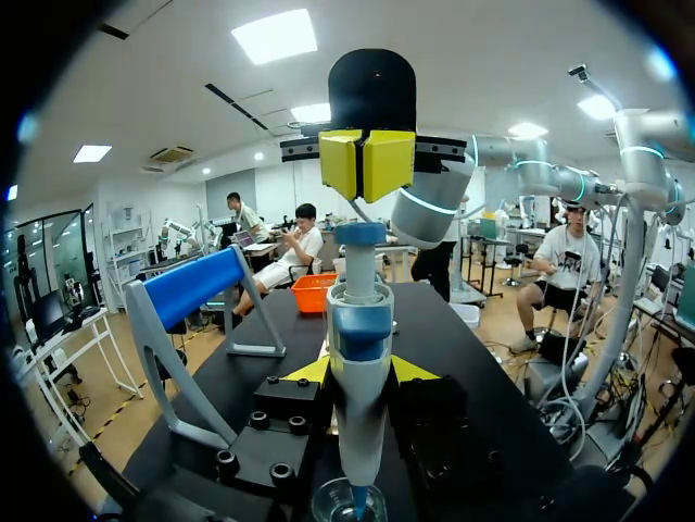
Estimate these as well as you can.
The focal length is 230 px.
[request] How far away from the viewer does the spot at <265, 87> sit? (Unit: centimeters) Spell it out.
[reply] one hundred eighty centimetres
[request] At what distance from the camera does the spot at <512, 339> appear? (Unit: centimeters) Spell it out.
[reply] one hundred sixty-six centimetres
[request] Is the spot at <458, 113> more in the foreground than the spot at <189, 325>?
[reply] no
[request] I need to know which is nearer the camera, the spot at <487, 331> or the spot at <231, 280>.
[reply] the spot at <231, 280>
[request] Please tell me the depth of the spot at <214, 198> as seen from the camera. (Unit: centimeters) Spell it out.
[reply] five hundred thirty-six centimetres
